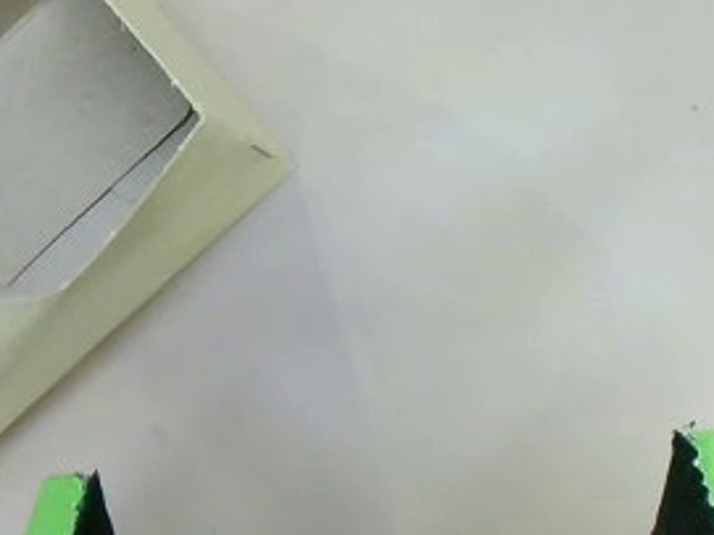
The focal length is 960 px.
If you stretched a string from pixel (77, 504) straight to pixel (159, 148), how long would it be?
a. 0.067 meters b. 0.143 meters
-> b.
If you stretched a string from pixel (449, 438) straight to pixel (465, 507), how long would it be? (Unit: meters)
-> 0.018 meters
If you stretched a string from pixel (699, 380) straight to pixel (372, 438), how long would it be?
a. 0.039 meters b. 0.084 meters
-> b.
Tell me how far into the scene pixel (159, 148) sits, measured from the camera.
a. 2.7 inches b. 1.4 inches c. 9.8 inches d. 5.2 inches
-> c.
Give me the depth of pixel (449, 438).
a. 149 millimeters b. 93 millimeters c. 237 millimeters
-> c.
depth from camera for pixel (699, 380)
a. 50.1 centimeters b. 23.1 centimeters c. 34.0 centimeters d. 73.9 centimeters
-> b.
